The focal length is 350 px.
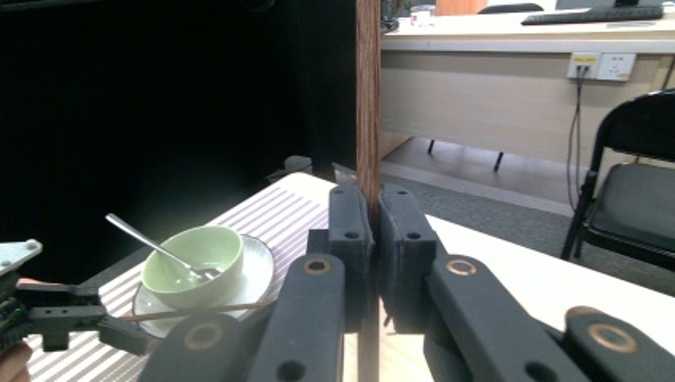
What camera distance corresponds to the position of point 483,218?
1.554 meters

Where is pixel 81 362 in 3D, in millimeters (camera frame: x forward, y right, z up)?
(401, -297, -202)

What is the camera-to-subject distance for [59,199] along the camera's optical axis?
1.125m

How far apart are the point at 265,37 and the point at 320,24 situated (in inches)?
11.71

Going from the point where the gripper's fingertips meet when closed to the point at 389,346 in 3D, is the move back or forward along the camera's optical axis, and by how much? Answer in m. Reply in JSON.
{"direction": "forward", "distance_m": 0.256}

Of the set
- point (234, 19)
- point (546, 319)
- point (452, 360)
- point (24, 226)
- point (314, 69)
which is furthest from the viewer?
point (314, 69)

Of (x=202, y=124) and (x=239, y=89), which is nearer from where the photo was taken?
(x=202, y=124)

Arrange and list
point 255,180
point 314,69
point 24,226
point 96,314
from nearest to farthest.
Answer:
point 96,314 < point 24,226 < point 314,69 < point 255,180

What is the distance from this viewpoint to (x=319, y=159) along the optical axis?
1.836 metres

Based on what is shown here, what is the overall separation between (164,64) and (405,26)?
1.162 m

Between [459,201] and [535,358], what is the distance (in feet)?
5.724

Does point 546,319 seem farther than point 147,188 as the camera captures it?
No

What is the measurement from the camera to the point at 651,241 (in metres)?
0.753

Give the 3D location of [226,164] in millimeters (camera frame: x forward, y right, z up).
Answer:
(1591, -505, 114)

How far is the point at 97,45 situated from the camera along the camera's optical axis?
3.615 feet

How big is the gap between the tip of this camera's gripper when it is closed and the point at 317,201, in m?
0.520

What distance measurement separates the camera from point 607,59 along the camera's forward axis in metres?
1.119

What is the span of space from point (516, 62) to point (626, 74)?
34.5 centimetres

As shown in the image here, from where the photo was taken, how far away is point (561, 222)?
1469 mm

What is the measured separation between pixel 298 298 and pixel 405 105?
5.910ft

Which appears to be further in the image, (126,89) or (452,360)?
(126,89)

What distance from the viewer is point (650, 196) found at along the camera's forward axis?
0.856 meters

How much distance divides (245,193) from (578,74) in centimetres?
146.1

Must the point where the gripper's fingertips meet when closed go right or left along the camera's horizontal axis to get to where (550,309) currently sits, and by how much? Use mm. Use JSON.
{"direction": "right", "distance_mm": 227}

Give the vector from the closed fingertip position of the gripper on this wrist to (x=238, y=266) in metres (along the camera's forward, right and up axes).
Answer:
(0.307, -0.128, -0.087)

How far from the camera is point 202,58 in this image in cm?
138.3

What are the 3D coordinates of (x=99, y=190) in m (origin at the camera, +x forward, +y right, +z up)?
(1.208, -0.834, -0.003)
